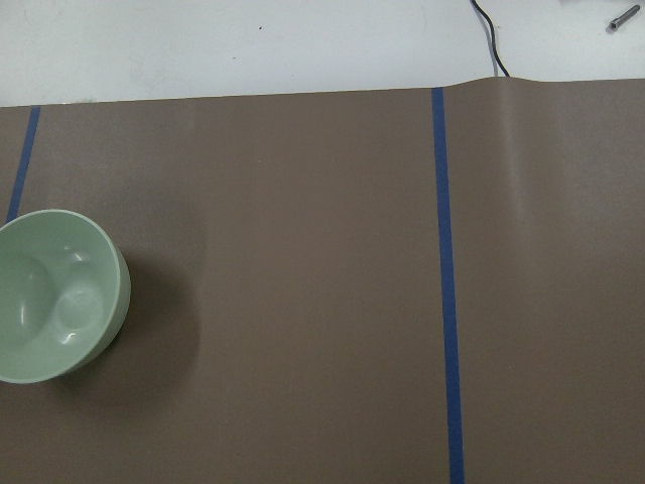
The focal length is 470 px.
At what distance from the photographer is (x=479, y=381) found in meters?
0.35

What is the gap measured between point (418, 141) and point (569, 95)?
0.454 ft

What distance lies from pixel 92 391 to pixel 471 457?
30.2 centimetres

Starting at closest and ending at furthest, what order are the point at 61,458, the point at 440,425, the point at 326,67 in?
the point at 440,425 → the point at 61,458 → the point at 326,67

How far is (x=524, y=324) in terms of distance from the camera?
0.36 m

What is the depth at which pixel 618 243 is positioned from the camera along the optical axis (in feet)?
1.22

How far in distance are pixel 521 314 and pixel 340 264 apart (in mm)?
147

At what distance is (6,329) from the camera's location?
1.253 feet

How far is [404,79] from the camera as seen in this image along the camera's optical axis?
545 millimetres

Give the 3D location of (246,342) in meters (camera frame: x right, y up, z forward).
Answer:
(-0.062, -0.079, 0.382)

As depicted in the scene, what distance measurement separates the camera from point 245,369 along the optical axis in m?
0.38

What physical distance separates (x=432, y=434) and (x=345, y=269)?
0.14 metres

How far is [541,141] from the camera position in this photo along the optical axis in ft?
1.32

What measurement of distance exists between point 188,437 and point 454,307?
23.2cm

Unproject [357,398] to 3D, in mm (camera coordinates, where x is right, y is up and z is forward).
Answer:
(26, -118, 360)

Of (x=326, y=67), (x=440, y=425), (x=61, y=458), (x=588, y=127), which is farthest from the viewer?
(x=326, y=67)

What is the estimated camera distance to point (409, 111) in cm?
42.6

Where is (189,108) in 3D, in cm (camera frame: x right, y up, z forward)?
(-12.9, 13.2, 45.3)

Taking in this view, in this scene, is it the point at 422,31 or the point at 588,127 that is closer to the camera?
the point at 588,127

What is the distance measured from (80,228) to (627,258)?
438mm

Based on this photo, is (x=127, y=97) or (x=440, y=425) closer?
(x=440, y=425)

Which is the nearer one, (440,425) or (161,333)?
(440,425)

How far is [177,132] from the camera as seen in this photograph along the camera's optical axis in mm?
447
